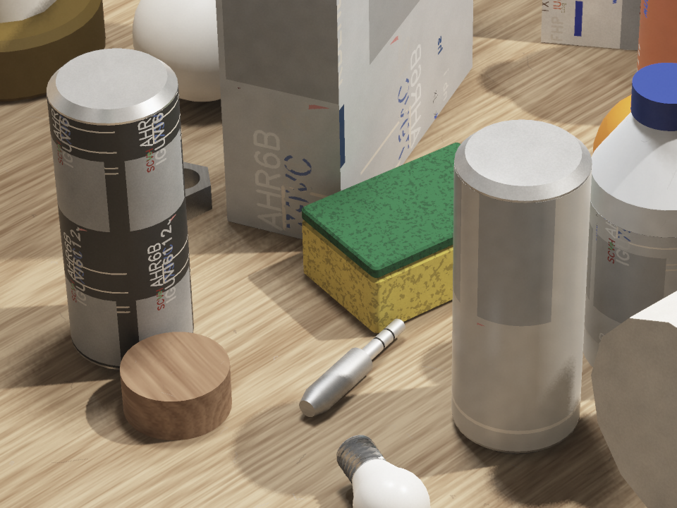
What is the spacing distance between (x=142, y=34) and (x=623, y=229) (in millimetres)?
300

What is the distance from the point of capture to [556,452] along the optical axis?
1.066 m

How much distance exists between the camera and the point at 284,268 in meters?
1.169

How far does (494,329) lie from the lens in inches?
40.35

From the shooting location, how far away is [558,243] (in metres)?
1.001

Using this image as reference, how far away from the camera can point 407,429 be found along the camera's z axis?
1.079m

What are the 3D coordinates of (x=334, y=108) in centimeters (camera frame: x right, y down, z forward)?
(-0.2, -6.3, 113.4)

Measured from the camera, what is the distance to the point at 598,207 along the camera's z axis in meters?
1.062

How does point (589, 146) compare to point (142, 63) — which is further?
point (589, 146)

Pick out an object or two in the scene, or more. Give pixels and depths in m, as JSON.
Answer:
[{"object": "cylinder", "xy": [175, 386], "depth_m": 1.072}, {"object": "sponge", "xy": [386, 241], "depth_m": 1.122}]

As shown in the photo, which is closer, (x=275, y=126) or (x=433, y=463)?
(x=433, y=463)

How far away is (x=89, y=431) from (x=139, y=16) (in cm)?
25.3

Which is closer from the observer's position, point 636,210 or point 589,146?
point 636,210

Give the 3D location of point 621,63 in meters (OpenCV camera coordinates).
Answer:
(0.141, -0.095, 1.300)

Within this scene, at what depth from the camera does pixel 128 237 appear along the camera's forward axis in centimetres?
106.6

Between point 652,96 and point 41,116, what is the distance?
359 mm

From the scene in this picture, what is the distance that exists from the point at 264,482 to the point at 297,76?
0.613 ft

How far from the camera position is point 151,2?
1.246 meters
